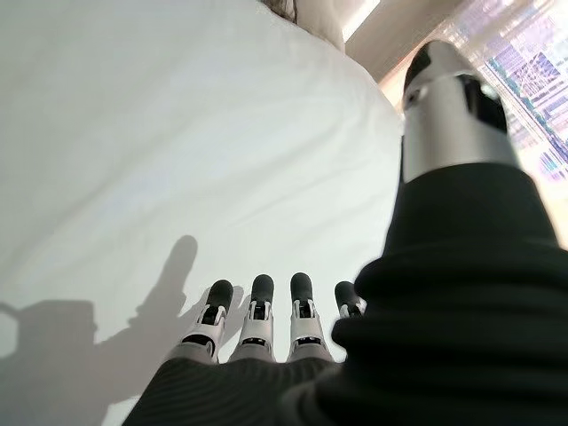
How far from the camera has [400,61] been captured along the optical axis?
261.8 cm

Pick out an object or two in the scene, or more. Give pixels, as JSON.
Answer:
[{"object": "white cloth", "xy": [161, 151]}]
